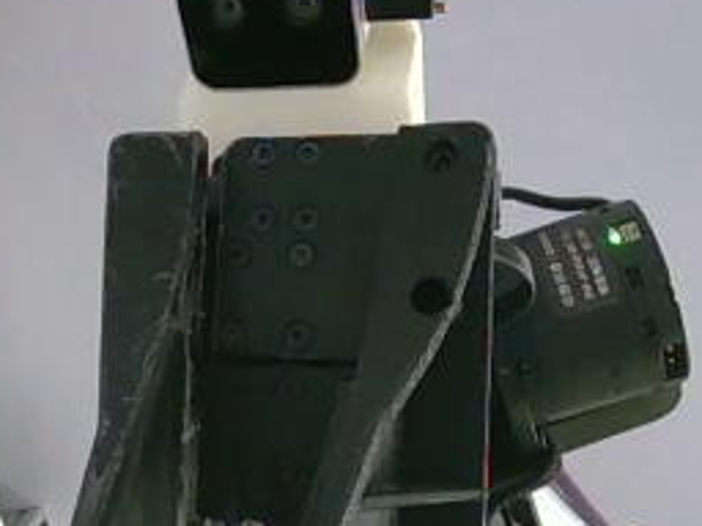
The distance between the lens and point (604,121) is 0.77 metres.
The distance between the lens and point (316,330) is 0.23 metres.
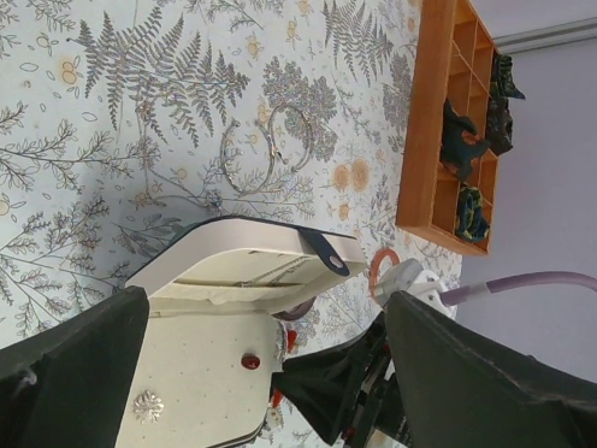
The distance between the lens and point (426,337) is 0.11 metres.
The distance between the lens and point (561,92) is 0.87 metres.
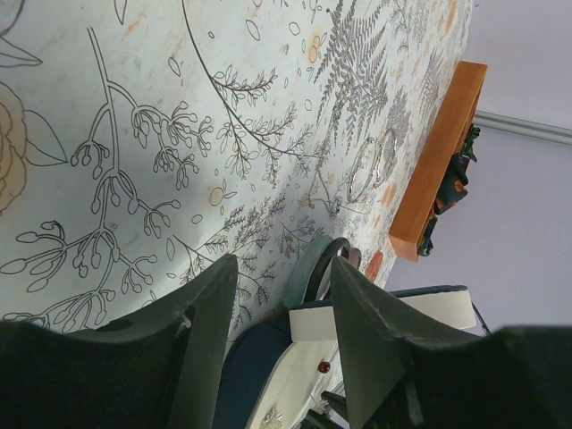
The distance between the lens and point (50,126) is 0.09 metres.
The distance between the lens and point (262,411) is 0.21 metres.
